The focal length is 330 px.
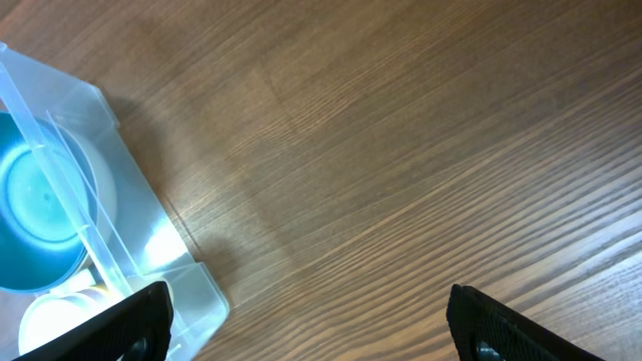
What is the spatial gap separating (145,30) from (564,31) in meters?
0.46

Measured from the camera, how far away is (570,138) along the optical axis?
11.74 inches

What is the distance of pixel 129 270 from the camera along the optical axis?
0.27 m

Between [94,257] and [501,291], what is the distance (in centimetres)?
36.1

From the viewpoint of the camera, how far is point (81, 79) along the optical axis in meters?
0.42

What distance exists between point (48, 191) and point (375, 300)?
0.41 metres

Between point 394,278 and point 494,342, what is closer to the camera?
point 494,342

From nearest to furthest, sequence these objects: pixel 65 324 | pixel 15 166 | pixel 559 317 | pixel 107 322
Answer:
pixel 107 322 < pixel 65 324 < pixel 559 317 < pixel 15 166

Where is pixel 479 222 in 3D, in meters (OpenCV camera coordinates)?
(0.158, 0.042, 0.316)

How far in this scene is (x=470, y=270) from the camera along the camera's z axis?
0.32m

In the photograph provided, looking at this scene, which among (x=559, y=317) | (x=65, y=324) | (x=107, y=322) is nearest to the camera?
(x=107, y=322)

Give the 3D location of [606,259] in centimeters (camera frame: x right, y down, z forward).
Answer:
(26.2, 7.2, 29.3)

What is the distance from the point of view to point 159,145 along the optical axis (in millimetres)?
394

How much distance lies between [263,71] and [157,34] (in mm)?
149

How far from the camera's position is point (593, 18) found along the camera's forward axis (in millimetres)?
294

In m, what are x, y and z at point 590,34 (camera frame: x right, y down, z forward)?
(0.248, -0.132, 0.294)

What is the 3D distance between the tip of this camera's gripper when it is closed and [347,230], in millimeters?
251

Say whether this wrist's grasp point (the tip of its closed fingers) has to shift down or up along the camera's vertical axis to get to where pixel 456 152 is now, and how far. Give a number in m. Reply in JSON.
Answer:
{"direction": "up", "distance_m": 0.061}

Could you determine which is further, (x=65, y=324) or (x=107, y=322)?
(x=65, y=324)

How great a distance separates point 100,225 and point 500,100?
14.86 inches

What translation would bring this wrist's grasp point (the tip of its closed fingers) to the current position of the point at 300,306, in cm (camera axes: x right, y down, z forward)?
(-1.9, 10.4, 26.1)

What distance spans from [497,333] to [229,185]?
33.4 centimetres

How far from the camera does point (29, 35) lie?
1.438 feet

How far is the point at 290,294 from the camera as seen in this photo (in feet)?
1.18

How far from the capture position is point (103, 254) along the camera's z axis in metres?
0.26

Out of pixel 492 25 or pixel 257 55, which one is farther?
pixel 257 55

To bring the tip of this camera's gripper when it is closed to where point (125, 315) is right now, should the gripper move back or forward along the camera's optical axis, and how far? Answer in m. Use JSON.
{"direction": "back", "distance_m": 0.023}
